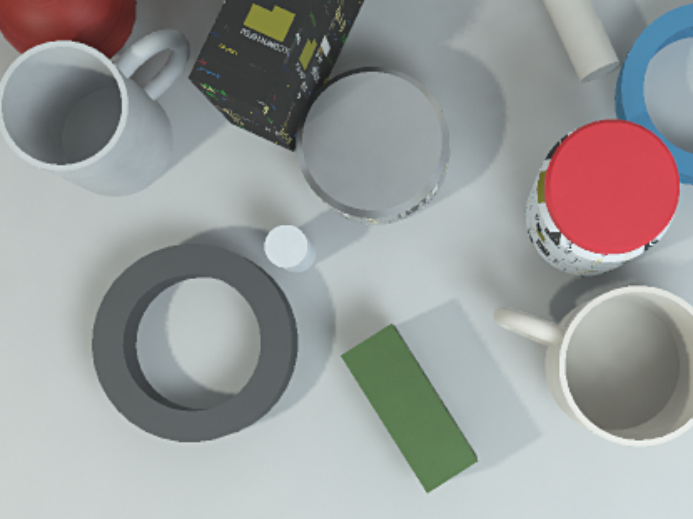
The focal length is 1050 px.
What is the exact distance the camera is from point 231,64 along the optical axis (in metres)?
0.528

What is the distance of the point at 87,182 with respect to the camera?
582mm

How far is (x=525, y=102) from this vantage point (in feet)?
2.007

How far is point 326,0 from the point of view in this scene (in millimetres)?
547

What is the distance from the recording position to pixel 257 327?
615mm

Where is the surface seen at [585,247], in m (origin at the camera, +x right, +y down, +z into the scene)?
(0.114, -0.006, 0.494)

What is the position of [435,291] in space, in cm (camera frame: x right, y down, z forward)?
(5.2, 1.8, 60.7)

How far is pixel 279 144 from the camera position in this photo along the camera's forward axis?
61.7 cm

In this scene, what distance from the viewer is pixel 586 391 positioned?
23.15 inches

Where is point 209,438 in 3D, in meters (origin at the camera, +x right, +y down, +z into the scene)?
(-0.075, 0.099, 0.588)

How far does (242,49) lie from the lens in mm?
528

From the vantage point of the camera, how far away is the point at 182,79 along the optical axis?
0.634 meters
